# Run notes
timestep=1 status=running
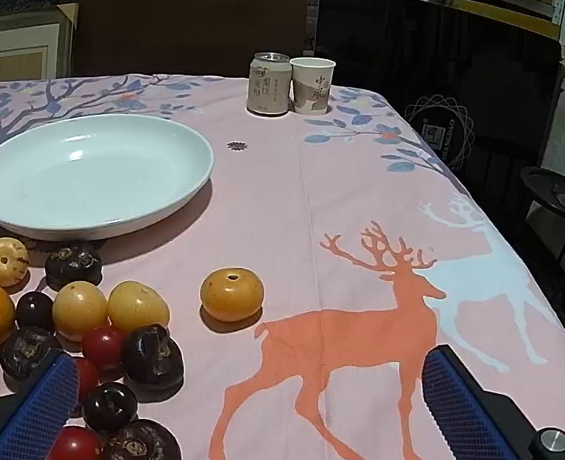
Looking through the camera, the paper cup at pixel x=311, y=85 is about 63.9 centimetres away.
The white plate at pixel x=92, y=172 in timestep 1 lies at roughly 43.7 centimetres from the camera.
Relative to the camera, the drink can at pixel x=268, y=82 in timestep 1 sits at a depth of 62.1 centimetres.
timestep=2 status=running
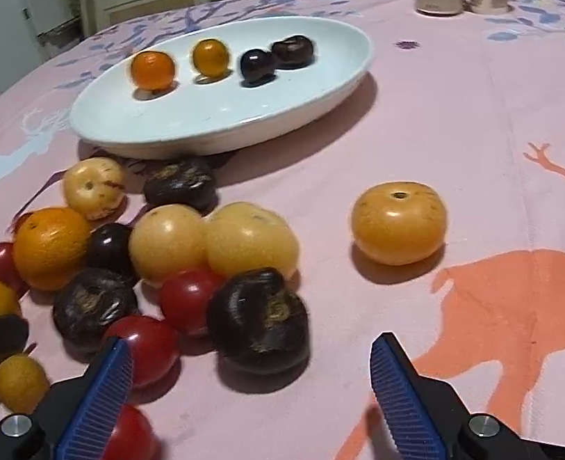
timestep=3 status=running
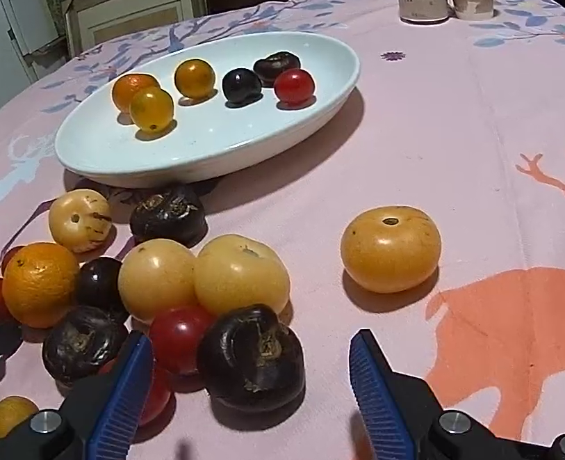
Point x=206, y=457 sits 14.2 centimetres from the camera.
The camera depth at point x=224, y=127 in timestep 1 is 59.9 centimetres.
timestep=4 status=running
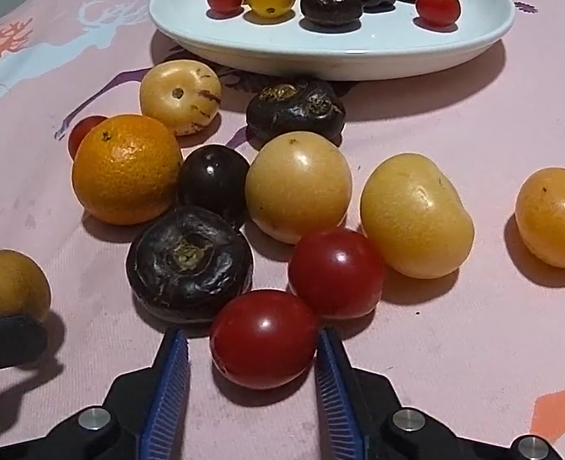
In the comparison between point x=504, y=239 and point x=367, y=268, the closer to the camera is point x=367, y=268.
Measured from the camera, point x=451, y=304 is 14.0 centimetres away.
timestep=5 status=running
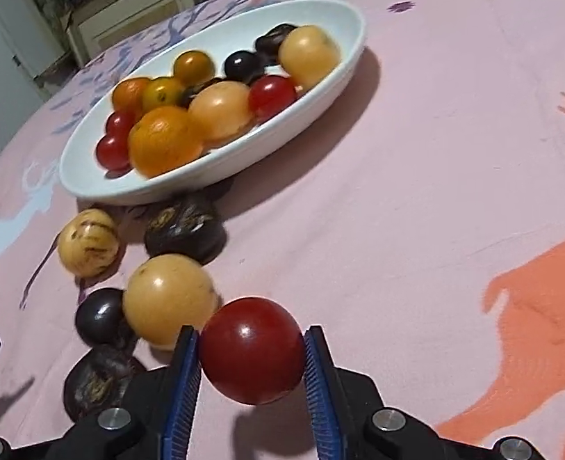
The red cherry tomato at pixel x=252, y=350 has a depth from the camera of 10.8 centimetres.
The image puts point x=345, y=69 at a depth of 22.6 centimetres.
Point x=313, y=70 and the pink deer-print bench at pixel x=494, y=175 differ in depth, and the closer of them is the pink deer-print bench at pixel x=494, y=175.
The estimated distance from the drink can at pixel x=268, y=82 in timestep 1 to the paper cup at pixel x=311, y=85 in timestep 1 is 6.9 centimetres.
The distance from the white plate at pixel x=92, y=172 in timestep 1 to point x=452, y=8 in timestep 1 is 136.7 centimetres.
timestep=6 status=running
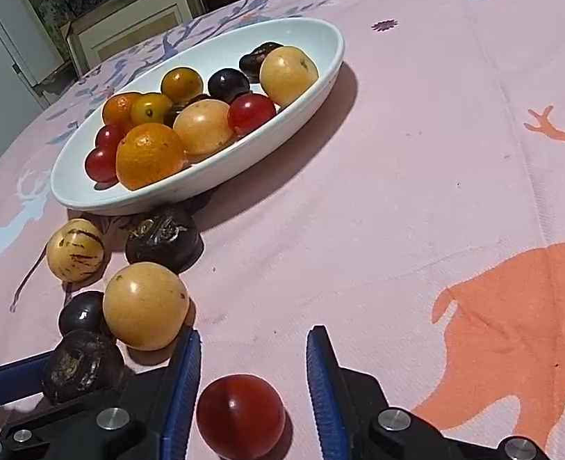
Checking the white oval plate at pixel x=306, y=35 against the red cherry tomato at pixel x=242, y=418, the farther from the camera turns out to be the white oval plate.
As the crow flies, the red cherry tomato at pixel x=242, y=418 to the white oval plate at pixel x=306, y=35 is 31.6 centimetres.
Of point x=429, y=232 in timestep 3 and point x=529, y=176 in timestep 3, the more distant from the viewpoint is point x=529, y=176 in timestep 3.
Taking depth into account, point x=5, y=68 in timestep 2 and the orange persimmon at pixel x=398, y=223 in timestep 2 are 164.7 centimetres apart.
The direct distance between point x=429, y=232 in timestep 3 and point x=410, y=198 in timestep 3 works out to 6.0 centimetres.
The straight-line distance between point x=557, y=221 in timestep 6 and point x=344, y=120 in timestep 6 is 15.4 centimetres.
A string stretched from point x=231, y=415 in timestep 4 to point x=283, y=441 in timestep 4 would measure 1.8 centimetres.
